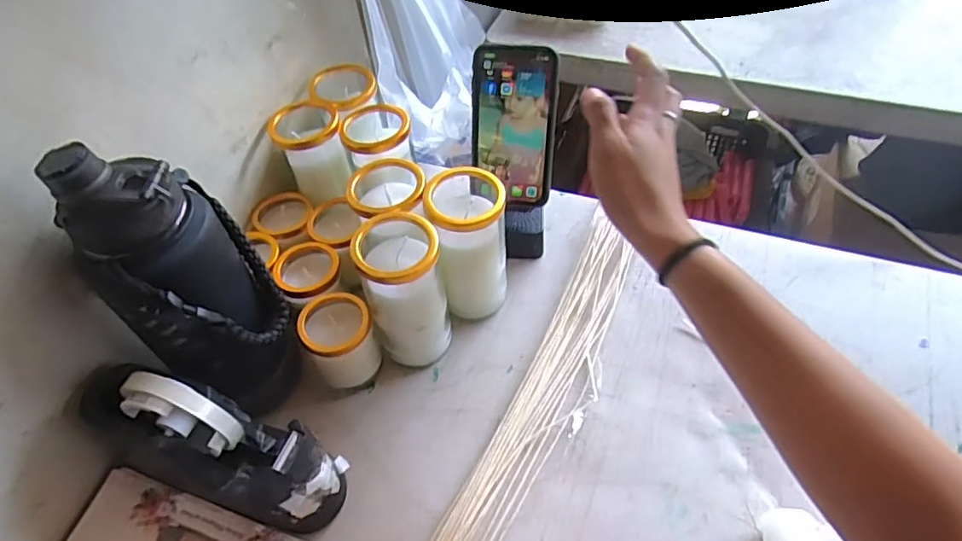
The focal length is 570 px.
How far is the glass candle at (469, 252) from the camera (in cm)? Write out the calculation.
Edges: (465, 166), (467, 320)
True size ≈ 14.2 cm
Size in pixels = sqrt((467 - 465)^2 + (320 - 166)^2) = 154 px
Depth = focal length * true size / size in pixels = 570 * 14.2 / 154 = 52.6 cm
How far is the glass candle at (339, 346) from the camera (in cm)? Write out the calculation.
Edges: (325, 293), (352, 389)
True size ≈ 8.9 cm
Size in pixels = sqrt((352 - 325)^2 + (389 - 293)^2) = 100 px
Depth = focal length * true size / size in pixels = 570 * 8.9 / 100 = 50.7 cm
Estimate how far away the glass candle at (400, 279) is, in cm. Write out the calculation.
Edges: (383, 213), (435, 362)
True size ≈ 13.9 cm
Size in pixels = sqrt((435 - 383)^2 + (362 - 213)^2) = 158 px
Depth = focal length * true size / size in pixels = 570 * 13.9 / 158 = 50.1 cm
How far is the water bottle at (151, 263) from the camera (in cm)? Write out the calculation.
Edges: (47, 151), (286, 399)
True size ≈ 25.8 cm
Size in pixels = sqrt((286 - 47)^2 + (399 - 151)^2) = 344 px
Depth = focal length * true size / size in pixels = 570 * 25.8 / 344 = 42.8 cm
